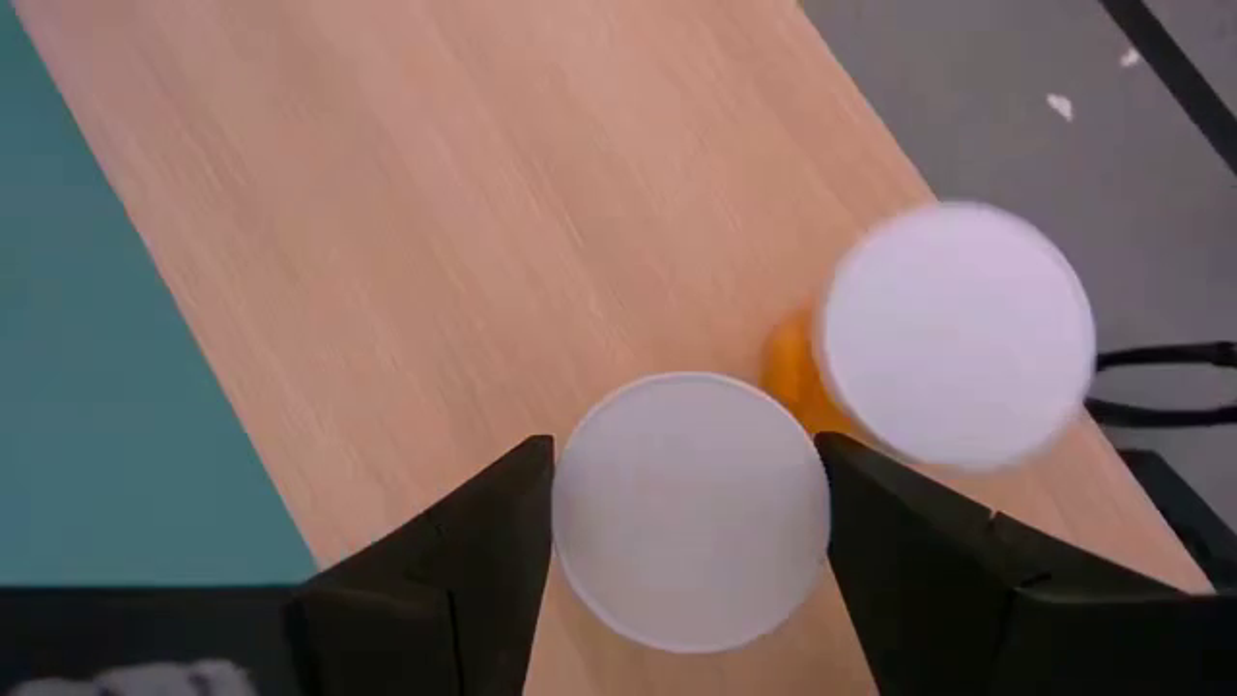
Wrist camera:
Which side of the image would the white-capped cylindrical bottle near (x=690, y=507) move toward on its way to the orange-bodied white-capped bottle near (x=951, y=362), the left or the right?
Right
The orange-bodied white-capped bottle near (x=951, y=362) remains still. In the picture, must the white-capped cylindrical bottle near (x=690, y=507) travel down or up to get to it?
Up
I'm curious, is the orange-bodied white-capped bottle near (x=951, y=362) narrower than 20 mm?
Nope
